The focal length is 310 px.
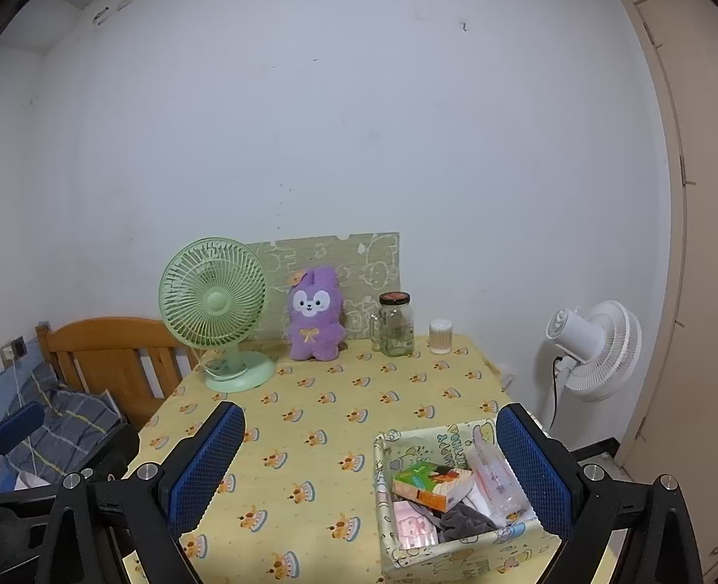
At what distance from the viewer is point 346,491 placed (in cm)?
33.9

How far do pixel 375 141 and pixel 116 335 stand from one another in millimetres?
984

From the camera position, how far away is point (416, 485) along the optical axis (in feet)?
0.841

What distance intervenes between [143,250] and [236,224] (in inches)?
12.84

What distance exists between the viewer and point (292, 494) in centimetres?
33.7

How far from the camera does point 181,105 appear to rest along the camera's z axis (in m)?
0.661

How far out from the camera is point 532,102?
0.662 metres

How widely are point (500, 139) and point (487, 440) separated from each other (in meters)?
0.735

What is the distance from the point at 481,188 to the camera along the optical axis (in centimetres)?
73.1

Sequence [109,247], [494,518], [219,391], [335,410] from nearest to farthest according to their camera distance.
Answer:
1. [494,518]
2. [335,410]
3. [219,391]
4. [109,247]

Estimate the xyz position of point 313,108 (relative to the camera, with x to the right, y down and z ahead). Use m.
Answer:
(-0.118, -0.467, 0.684)

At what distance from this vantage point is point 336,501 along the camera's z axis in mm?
322

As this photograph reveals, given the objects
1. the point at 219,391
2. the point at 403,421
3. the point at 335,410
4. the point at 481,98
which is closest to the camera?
the point at 403,421

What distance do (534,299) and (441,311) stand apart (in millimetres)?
291

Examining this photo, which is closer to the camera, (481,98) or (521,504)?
(521,504)

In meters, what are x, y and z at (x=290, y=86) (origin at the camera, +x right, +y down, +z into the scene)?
(-0.181, -0.536, 0.666)

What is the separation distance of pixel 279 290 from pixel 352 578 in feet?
2.228

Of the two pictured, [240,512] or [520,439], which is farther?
[240,512]

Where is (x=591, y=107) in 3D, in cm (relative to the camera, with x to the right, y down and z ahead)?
(72.5, -61.3, 64.6)

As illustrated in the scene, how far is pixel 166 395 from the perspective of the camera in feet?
2.771

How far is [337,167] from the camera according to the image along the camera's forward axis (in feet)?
2.370

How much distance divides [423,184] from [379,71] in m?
0.333
